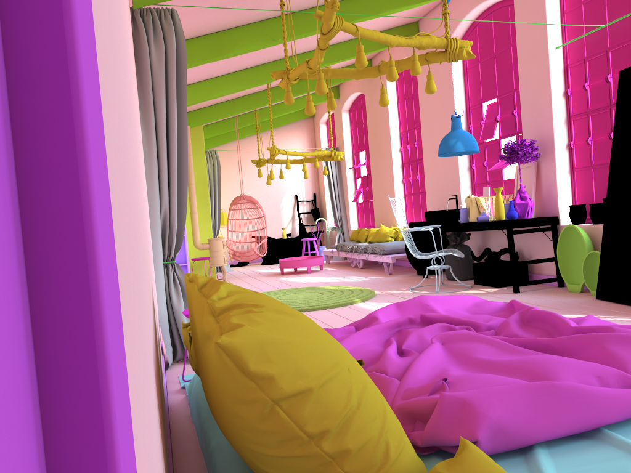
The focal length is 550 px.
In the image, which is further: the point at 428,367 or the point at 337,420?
the point at 428,367

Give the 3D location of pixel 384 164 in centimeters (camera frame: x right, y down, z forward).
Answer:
(137, -155, 1076)

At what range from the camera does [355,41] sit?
8.68 m

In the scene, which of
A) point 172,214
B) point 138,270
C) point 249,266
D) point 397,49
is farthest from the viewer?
point 249,266

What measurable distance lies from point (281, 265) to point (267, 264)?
3.01 meters

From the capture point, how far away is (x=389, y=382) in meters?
2.00

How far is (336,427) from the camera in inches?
51.1

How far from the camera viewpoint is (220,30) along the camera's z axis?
607cm

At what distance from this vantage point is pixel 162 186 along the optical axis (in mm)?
4245

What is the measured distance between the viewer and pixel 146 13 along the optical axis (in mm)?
4313

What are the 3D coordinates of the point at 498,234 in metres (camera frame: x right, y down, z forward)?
(2.48, -0.11, 7.41)

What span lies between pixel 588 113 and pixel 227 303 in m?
5.70

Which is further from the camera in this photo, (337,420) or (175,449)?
(175,449)

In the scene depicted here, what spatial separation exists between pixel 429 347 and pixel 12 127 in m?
2.24

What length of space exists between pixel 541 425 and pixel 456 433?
28 centimetres

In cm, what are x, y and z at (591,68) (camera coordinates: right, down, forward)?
(299, -188, 591)

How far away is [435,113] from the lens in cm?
871

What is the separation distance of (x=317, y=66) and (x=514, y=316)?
3.11 meters

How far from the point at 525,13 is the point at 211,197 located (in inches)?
307

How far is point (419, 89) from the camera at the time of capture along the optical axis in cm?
916

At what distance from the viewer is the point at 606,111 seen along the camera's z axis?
5.77 metres

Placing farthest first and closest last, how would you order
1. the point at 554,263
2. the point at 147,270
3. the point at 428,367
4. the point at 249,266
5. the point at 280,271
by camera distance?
the point at 249,266, the point at 280,271, the point at 554,263, the point at 428,367, the point at 147,270
